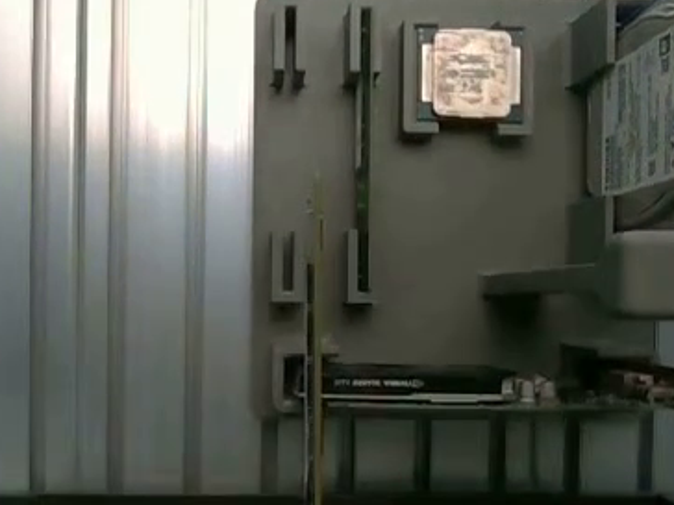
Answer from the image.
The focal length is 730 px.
Query: Pixel [399, 381] and pixel [589, 492]: which one is nearer to the camera?
Result: pixel [399, 381]
Query: Looking at this photo, what's the depth of pixel [349, 80], in millimetres?
Result: 367 millimeters
Query: the depth at pixel [8, 339], in millimetres?
Result: 353 millimeters
Query: Given 200 millimeters, is pixel [76, 265] nearer the camera than that?
Result: no
Query: If I'm looking through this camera, how far away is pixel [560, 41], in millimetres?
Result: 393 millimeters
Query: Estimate how far from the lens pixel [317, 21] is. Measure in millimetres.
Result: 378 millimeters
